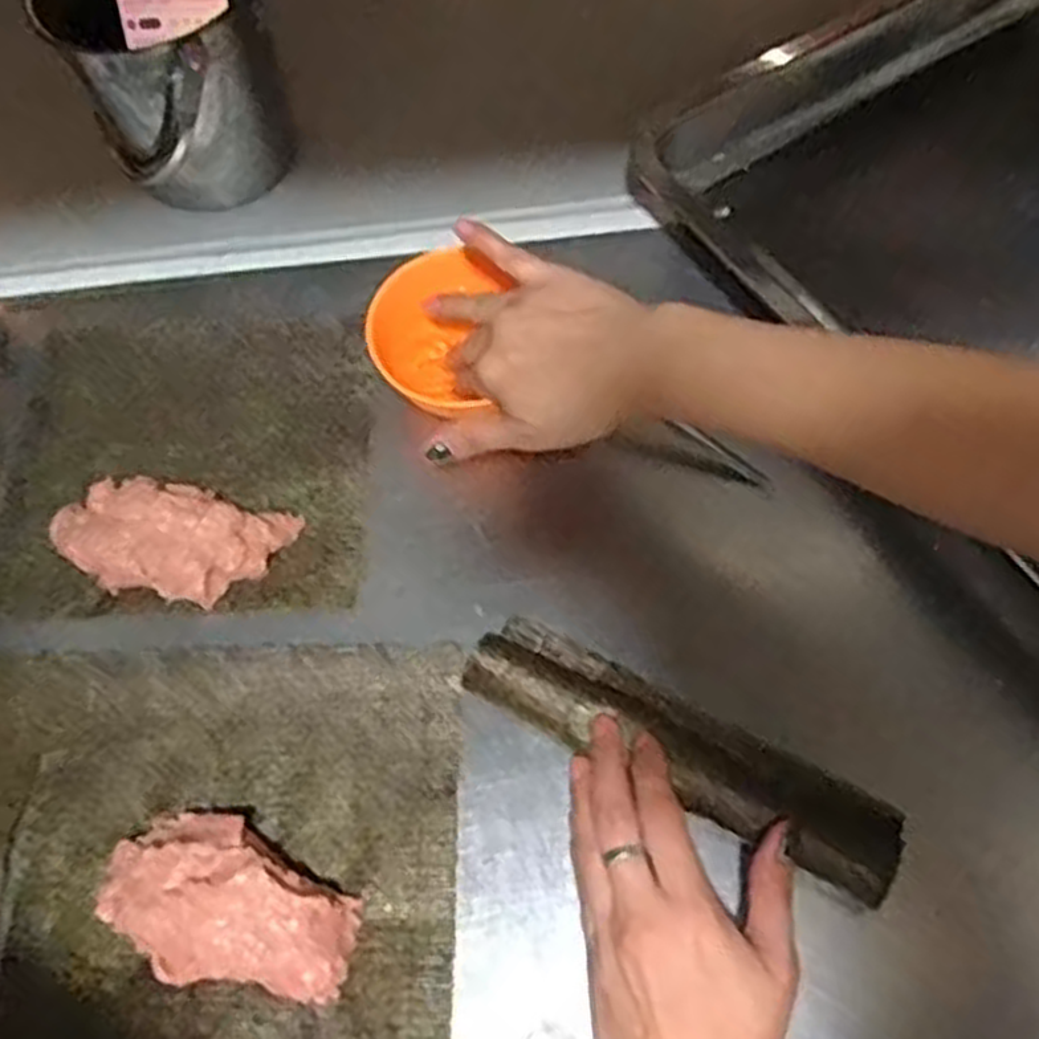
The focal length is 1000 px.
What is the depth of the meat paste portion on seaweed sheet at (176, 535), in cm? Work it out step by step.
Opposite edges: (50, 522), (269, 561)
Actual size: about 11.6 cm
Size in the image = sqrt((269 - 50)^2 + (561 - 522)^2) = 222 px
Distance = focal length * actual size / size in the image = 1000 * 11.6 / 222 = 52.3 cm
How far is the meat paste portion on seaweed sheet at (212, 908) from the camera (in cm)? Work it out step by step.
Opposite edges: (94, 908), (362, 908)
Actual size: about 11.7 cm
Size in the image = 362 - 94 = 268 px
Distance = focal length * actual size / size in the image = 1000 * 11.7 / 268 = 43.7 cm
